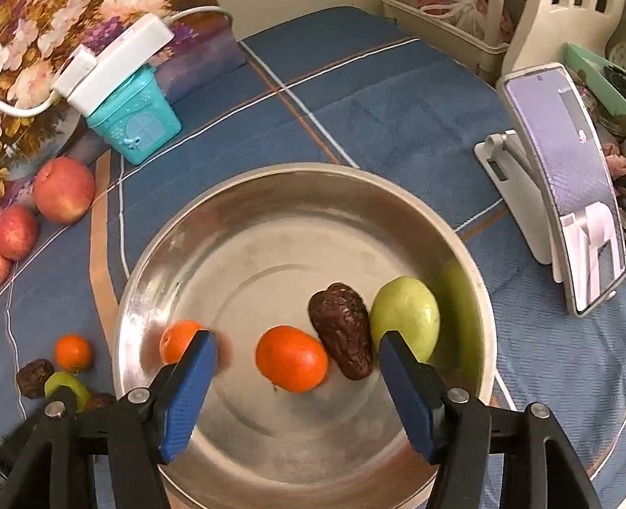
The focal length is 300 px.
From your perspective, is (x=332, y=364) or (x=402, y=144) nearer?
(x=332, y=364)

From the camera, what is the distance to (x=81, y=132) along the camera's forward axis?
0.272 meters

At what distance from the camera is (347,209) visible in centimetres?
19.5

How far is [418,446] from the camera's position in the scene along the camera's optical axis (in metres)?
0.067

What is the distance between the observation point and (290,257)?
0.667 ft

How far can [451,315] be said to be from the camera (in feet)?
0.518

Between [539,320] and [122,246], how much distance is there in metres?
0.329

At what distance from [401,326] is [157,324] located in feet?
0.528

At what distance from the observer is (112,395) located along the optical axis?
177 mm

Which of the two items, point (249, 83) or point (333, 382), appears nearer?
point (333, 382)

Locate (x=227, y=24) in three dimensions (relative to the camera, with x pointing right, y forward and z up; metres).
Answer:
(-0.095, 0.267, 0.267)

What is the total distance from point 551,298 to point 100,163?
18.73 inches

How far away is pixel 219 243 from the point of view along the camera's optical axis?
0.210 meters

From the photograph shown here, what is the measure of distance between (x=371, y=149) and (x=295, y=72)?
14.4 centimetres

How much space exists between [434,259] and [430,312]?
36mm

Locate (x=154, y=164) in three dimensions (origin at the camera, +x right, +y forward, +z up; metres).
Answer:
(-0.160, 0.268, 0.092)

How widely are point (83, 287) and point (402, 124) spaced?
1.060ft

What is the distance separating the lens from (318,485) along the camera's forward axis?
5.55 inches

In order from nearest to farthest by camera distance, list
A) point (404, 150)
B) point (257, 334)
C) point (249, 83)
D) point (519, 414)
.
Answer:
1. point (519, 414)
2. point (257, 334)
3. point (404, 150)
4. point (249, 83)

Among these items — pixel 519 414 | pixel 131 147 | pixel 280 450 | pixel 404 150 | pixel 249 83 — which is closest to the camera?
pixel 519 414

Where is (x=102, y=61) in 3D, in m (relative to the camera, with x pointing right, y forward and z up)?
(-0.183, 0.179, 0.174)

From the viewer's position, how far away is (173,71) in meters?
0.281

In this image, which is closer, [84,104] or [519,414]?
[519,414]
